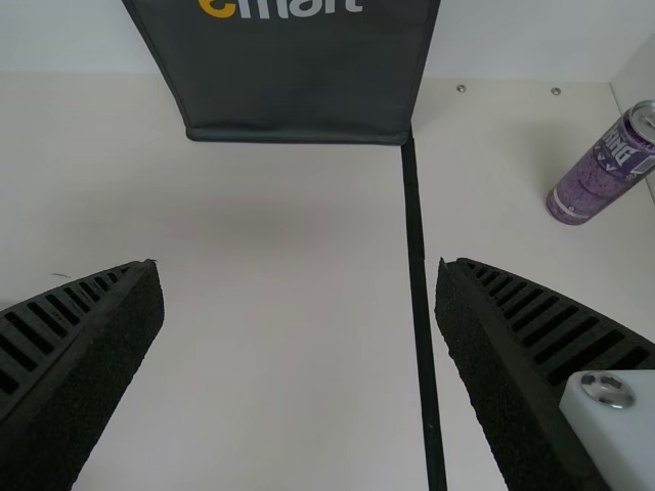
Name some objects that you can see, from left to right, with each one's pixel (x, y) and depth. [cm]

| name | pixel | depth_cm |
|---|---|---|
| black emart bag | [271, 71] | 44.1 |
| purple soda can | [624, 155] | 38.5 |

